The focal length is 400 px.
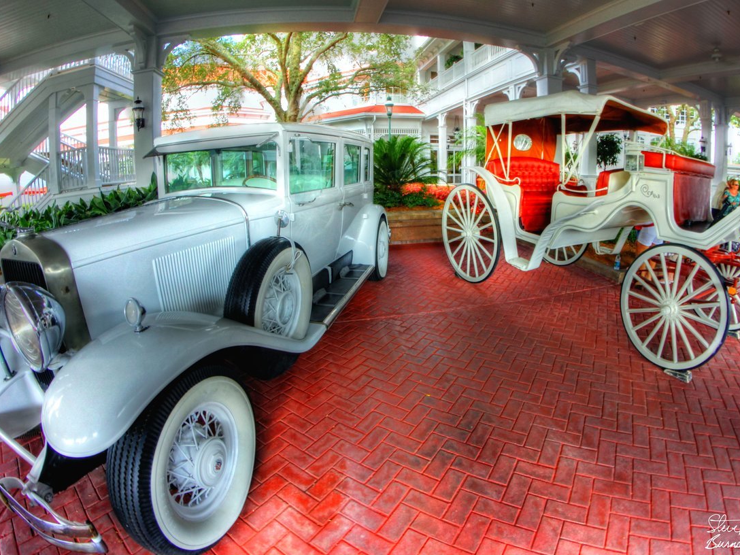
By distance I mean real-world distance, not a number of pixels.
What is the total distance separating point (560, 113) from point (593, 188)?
1038 mm

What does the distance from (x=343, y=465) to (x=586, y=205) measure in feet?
11.6

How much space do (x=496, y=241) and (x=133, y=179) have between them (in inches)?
472

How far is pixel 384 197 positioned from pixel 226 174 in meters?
6.13

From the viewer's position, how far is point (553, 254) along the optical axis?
273 inches

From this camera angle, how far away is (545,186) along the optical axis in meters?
5.27

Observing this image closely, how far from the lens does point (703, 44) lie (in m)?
10.1

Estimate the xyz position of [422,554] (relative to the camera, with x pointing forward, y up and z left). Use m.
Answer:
(1.83, -1.25, -0.24)

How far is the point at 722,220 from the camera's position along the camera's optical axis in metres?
3.27

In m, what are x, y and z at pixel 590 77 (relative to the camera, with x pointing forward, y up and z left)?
(10.34, 5.08, -5.59)

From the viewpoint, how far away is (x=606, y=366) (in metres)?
3.52

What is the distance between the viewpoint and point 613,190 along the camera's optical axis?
4.06 m

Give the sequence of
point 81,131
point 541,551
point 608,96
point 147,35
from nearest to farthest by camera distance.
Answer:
point 541,551
point 608,96
point 147,35
point 81,131

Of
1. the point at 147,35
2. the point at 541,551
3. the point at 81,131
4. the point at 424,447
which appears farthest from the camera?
the point at 81,131

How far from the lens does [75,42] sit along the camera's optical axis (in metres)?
9.70

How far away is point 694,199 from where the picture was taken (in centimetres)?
364

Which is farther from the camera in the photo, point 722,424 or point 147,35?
point 147,35

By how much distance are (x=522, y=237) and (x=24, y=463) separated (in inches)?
199

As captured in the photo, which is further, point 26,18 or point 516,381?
point 26,18

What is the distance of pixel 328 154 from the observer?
4.26m

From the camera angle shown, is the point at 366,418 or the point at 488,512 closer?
the point at 488,512

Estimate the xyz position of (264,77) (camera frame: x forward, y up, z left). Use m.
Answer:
(14.66, 7.27, 3.85)

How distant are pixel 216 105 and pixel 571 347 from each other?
500 inches
